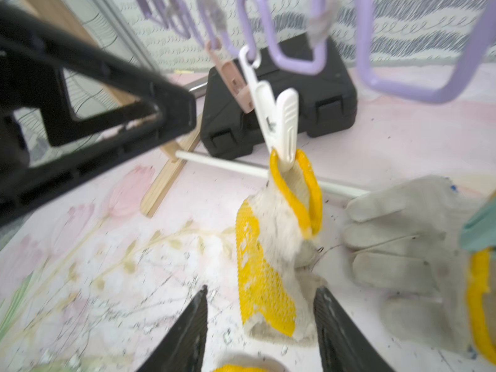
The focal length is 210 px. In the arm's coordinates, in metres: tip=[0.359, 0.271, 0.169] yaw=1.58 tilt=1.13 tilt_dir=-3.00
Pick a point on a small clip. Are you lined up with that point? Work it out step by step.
Small clip: pixel (277, 115)
Spot straight below the gripper: (301, 327)
Gap right in the image ≈ 0.018 m, ignoring height (the point only appears left of the landing spot because of the viewpoint)
Gap up in the image ≈ 0.086 m
Image right, in the arm's axes = (cos(yaw), sin(yaw)) = (cos(1.58), sin(1.58)) = (-0.009, 1.000)
Image up, in the arm's axes = (-sin(yaw), cos(yaw)) = (-1.000, -0.009)
Move = gap right · image right + gap up · image up = 0.018 · (-0.009, 1.000) + 0.086 · (-1.000, -0.009) = (-0.086, 0.017) m
Goal = tip + move = (0.359, 0.271) + (-0.086, 0.017) = (0.273, 0.288) m
Distance to move = √((-0.086)² + 0.017²) = 0.088 m
Lined up (within 0.02 m)? 0.088 ≥ 0.02, so no
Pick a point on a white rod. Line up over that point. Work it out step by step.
White rod: pixel (246, 168)
Spot straight below the gripper: (301, 327)
Gap right in the image ≈ -0.054 m
Gap up in the image ≈ 0.182 m
Image right, in the arm's axes = (cos(yaw), sin(yaw)) = (cos(1.58), sin(1.58)) = (-0.009, 1.000)
Image up, in the arm's axes = (-sin(yaw), cos(yaw)) = (-1.000, -0.009)
Move = gap right · image right + gap up · image up = -0.054 · (-0.009, 1.000) + 0.182 · (-1.000, -0.009) = (-0.182, -0.056) m
Goal = tip + move = (0.359, 0.271) + (-0.182, -0.056) = (0.177, 0.215) m
Distance to move = √((-0.182)² + (-0.056)²) = 0.190 m
Lined up before the move (within 0.02 m)? 0.190 ≥ 0.02, so no
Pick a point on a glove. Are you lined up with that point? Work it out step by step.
Glove: pixel (397, 211)
Spot straight below the gripper: (301, 327)
Gap right in the image ≈ 0.116 m
Gap up in the image ≈ 0.094 m
Image right, in the arm's axes = (cos(yaw), sin(yaw)) = (cos(1.58), sin(1.58)) = (-0.009, 1.000)
Image up, in the arm's axes = (-sin(yaw), cos(yaw)) = (-1.000, -0.009)
Move = gap right · image right + gap up · image up = 0.116 · (-0.009, 1.000) + 0.094 · (-1.000, -0.009) = (-0.095, 0.115) m
Goal = tip + move = (0.359, 0.271) + (-0.095, 0.115) = (0.264, 0.386) m
Distance to move = √((-0.095)² + 0.115²) = 0.149 m
Lined up (within 0.02 m)? 0.149 ≥ 0.02, so no
